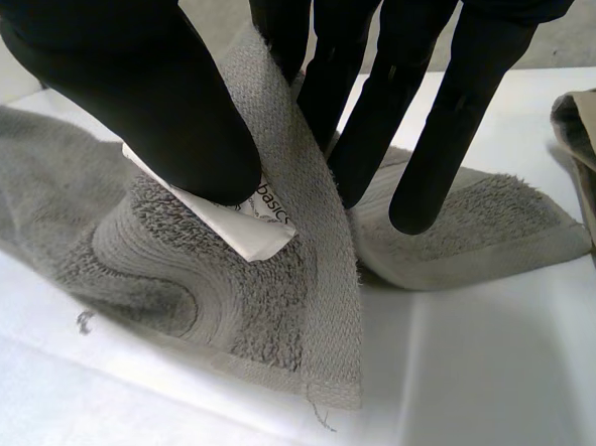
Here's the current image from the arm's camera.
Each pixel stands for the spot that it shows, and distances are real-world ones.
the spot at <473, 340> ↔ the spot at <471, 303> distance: 23 mm
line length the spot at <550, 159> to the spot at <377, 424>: 256 mm
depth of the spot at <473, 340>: 197 mm
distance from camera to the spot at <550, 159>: 314 mm
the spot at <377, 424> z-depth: 173 mm
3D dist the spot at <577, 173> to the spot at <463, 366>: 176 mm
